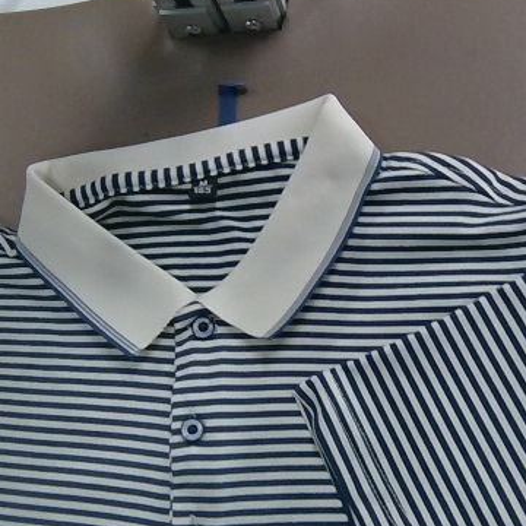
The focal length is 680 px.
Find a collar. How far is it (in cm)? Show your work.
Pixel: (129, 298)
Edge pixels: (41, 276), (360, 201)
Span in pixels = sqrt((360 - 41)^2 + (276 - 201)^2) = 328 px
Physical span ≈ 16.7 cm
Depth = focal length * physical span / span in pixels = 680 * 16.7 / 328 = 34.6 cm
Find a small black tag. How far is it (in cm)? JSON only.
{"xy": [203, 189], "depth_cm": 34.3}
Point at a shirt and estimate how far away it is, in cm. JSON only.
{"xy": [282, 386], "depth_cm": 32.5}
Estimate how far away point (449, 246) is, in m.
0.33
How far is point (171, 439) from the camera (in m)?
0.32
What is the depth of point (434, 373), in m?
0.31
